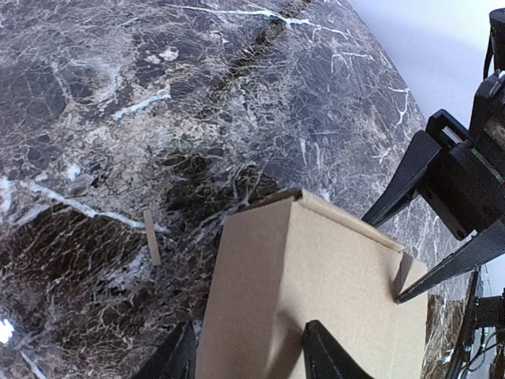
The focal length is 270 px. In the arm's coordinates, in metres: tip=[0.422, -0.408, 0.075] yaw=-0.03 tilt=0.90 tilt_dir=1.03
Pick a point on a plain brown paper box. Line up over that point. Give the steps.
Plain brown paper box: at (298, 260)
Spot straight below the gripper: (244, 331)
Gap right in the picture ≈ 0.017 m
Gap up in the picture ≈ 0.029 m
Picture right, in the arm's axes = (cos(yaw), sin(yaw)) = (cos(-0.03), sin(-0.03)) = (1.000, -0.030)
Picture up, in the arm's axes = (-sin(yaw), cos(yaw)) = (0.030, 1.000)
Move = gap right × picture right + gap up × picture up = 0.017 × (1.000, -0.030) + 0.029 × (0.030, 1.000) = (0.018, 0.028) m
New position = tip + move = (0.422, -0.408) + (0.018, 0.028) = (0.440, -0.380) m
Distance to move = √(0.018² + 0.028²) = 0.033 m
Lined up before the move (within 0.02 m)? 0.033 ≥ 0.02, so no
